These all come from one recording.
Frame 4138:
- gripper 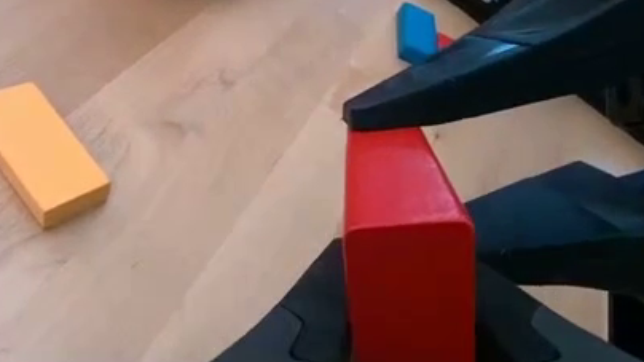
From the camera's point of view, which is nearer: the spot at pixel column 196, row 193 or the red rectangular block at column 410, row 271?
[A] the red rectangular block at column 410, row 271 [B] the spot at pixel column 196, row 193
[A]
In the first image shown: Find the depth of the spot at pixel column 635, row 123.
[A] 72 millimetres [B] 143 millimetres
[B]
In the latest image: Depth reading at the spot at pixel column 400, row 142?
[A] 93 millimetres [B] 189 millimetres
[A]
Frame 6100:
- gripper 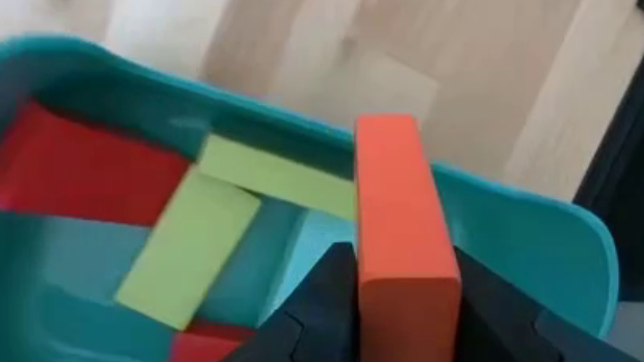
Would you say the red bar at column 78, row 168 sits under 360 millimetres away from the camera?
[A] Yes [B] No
[A]
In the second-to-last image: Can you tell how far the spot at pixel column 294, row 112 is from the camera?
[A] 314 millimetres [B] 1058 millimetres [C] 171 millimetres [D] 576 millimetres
[A]
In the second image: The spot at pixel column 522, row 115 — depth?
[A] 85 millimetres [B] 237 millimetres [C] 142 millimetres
[B]
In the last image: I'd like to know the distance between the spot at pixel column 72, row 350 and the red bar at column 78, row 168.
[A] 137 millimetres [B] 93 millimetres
[B]
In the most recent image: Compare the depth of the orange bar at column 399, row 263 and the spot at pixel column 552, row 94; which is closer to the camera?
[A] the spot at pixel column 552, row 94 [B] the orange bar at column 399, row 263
[B]
